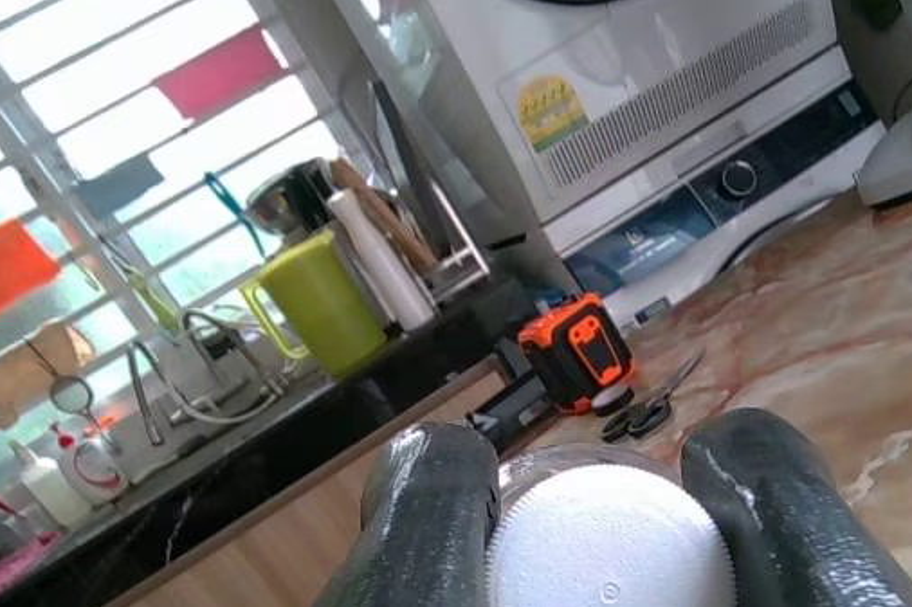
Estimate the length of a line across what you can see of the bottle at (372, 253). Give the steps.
True size ≈ 22.0 cm
Endpoints: (332, 198), (423, 324)
Apparent size = √((423 − 332)² + (324 − 198)²) = 155 px
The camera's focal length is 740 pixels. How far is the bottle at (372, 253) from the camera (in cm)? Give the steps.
Distance = focal length × true size ÷ apparent size = 740 × 22.0 ÷ 155 = 105.0 cm
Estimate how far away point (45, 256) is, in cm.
136.6
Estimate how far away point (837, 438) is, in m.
0.407
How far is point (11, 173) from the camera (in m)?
1.351
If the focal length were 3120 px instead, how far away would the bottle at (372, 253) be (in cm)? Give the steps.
Distance = focal length × true size ÷ apparent size = 3120 × 22.0 ÷ 155 = 442.8 cm
